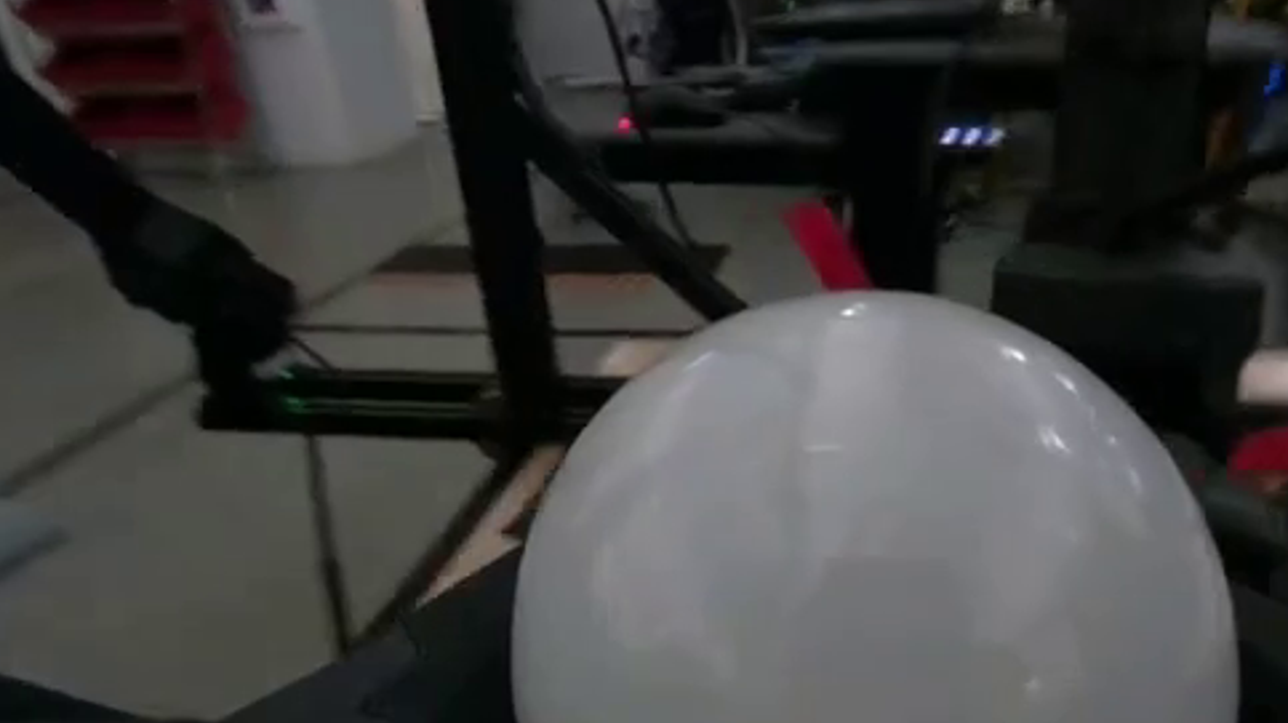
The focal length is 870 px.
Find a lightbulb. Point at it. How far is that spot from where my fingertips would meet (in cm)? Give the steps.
Where the fingertips would meet: at (826, 546), depth ≈ 10.9 cm
Lightbulb: at (876, 646), depth ≈ 6.3 cm
Forward = object depth - fingertip depth = 6.3 - 10.9 = -4.6 cm
Right of the fingertips ≈ -0.1 cm
Down from the fingertips ≈ 0.0 cm
Total distance = sqrt(forward^2 + right^2 + down^2) = sqrt((-4.6)^2 + (-0.1)^2 + 0.0^2) = 4.6 cm
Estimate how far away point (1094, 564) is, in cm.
6.6
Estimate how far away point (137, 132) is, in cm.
365.7
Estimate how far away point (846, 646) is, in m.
0.063
